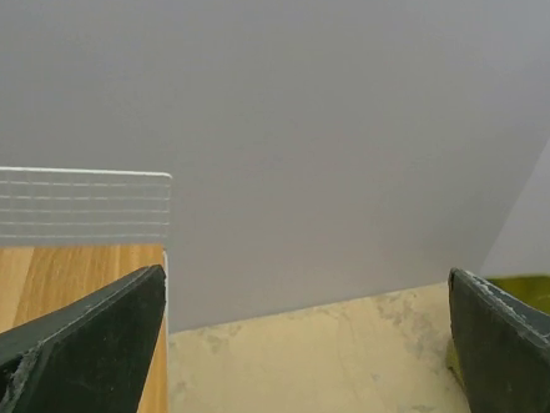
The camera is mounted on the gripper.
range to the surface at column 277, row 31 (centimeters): 59.3
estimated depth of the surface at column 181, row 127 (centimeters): 63.3
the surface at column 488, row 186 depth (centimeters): 93.5
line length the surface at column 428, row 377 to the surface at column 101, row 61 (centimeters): 73.3
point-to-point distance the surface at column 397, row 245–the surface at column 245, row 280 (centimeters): 31.0
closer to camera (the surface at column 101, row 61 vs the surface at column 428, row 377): surface at column 101, row 61
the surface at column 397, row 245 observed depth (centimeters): 94.3
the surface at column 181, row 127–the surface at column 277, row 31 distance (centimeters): 17.1
